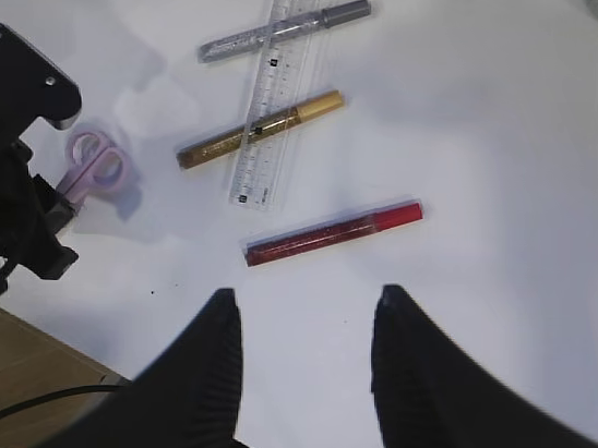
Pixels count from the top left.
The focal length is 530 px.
depth at the surface at (493, 242) ... 37 centimeters
the surface at (181, 215) / the surface at (331, 263) distance ... 12 centimeters
the surface at (375, 15) to the surface at (493, 242) dist ... 18 centimeters
